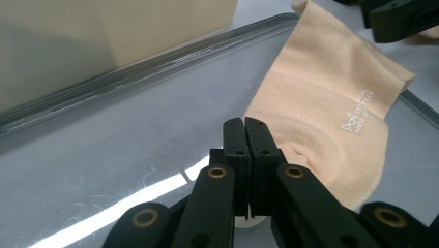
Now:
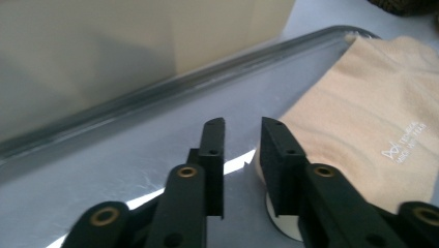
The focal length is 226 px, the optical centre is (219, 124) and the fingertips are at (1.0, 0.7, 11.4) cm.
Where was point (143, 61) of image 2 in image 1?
[72, 54]
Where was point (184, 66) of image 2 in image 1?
[125, 58]
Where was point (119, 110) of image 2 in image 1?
[52, 107]
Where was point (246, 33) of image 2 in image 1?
[190, 23]
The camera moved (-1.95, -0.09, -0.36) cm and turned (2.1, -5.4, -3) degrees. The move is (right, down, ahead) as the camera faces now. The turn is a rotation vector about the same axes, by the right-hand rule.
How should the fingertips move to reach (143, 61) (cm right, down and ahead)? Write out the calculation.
Match in image 1: (72, 54)
Lens distortion: small
With the camera's turn undone = (72, 54) rotated by (-2.1, 5.4, 3) degrees = (105, 60)
Shift in x = 105 - 143 = -38 px
Pixels from centre = 105 - 219 = -114 px
Depth = (focal length * move right - pixels from centre * move ahead) / shift = (226 * (-1.95) - (-114) * (-0.36)) / (-38) = (-440.7 - 41.04) / (-38) = -481.74 / (-38) = 12.7 cm
Right of the camera = (x - centre x) * depth / focal length = (143 - 219) * 12.7 / 226 = -4.3 cm
Down from the camera = (y - centre y) * depth / focal length = (61 - 124) * 12.7 / 226 = -3.5 cm
Offset = (right, down, depth) - fingertips = (-4.3, -3.5, 12.7) - (1.0, 0.7, 11.4) = (-5.3, -4.2, 1.3) cm
Is that point where the fingertips would close? no
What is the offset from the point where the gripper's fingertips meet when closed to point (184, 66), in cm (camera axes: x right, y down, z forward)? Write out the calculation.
Match in image 1: (125, 58)
Lens distortion: small
With the camera's turn undone = (125, 58) rotated by (-2.1, 5.4, 3) degrees = (153, 65)
Shift in x = 153 - 184 = -31 px
Pixels from centre = 153 - 219 = -66 px
Depth = (focal length * move right - pixels from centre * move ahead) / shift = (226 * (-1.95) - (-66) * (-0.36)) / (-31) = (-440.7 - 23.76) / (-31) = -464.46 / (-31) = 15.0 cm
Right of the camera = (x - centre x) * depth / focal length = (184 - 219) * 15.0 / 226 = -2.3 cm
Down from the camera = (y - centre y) * depth / focal length = (66 - 124) * 15.0 / 226 = -3.8 cm
Offset = (right, down, depth) - fingertips = (-2.3, -3.8, 15.0) - (1.0, 0.7, 11.4) = (-3.3, -4.5, 3.6) cm
Is that point where the fingertips would close? no
